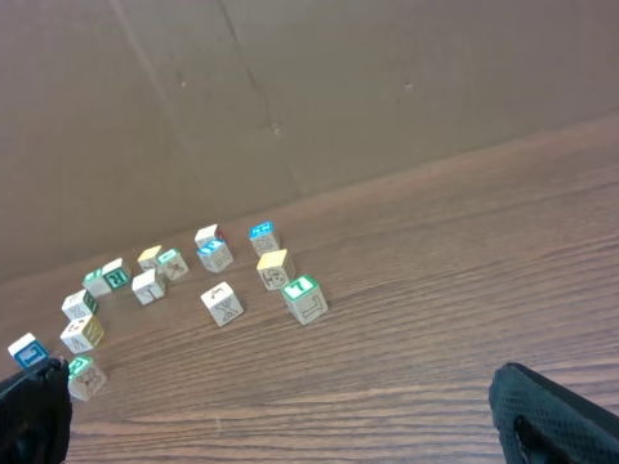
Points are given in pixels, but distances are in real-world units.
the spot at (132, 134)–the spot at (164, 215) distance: 14.6 cm
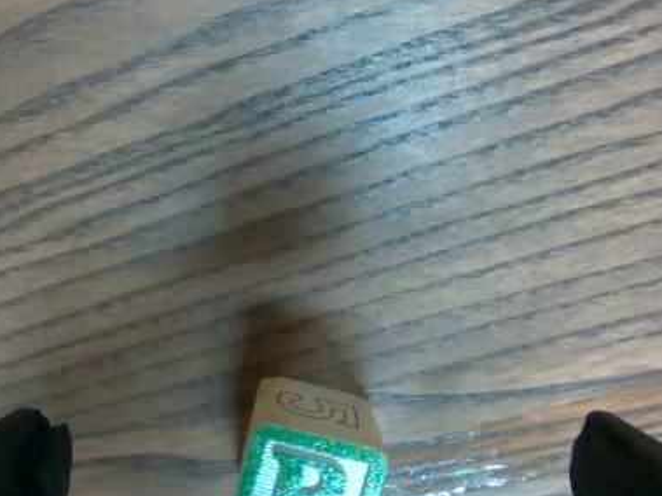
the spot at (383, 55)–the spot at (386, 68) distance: 0.3 cm
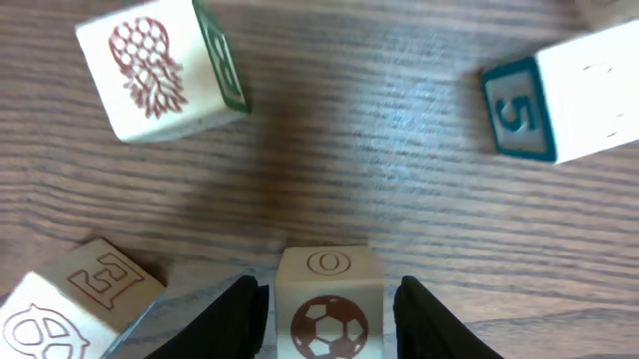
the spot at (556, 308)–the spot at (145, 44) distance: 16.0 cm
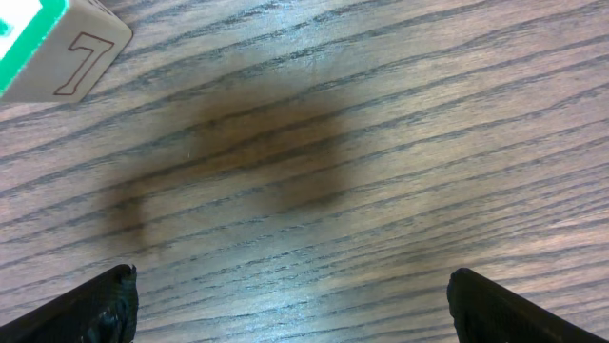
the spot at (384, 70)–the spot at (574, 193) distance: 9.0 cm
